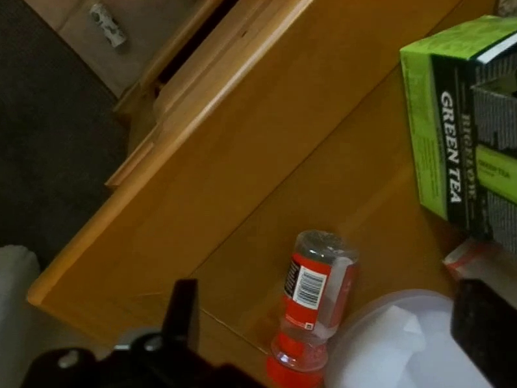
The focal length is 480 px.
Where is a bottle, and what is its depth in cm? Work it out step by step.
Position in the image: (323, 261)
Endpoints: (284, 304), (340, 319)
Apparent size = √((340 − 284)² + (319 − 304)²) = 58 px
Actual size ≈ 4.7 cm
Distance = focal length × actual size / apparent size = 480 × 4.7 / 58 = 38.9 cm
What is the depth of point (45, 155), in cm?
115.5
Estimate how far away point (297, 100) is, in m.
0.355
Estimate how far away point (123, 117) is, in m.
1.075
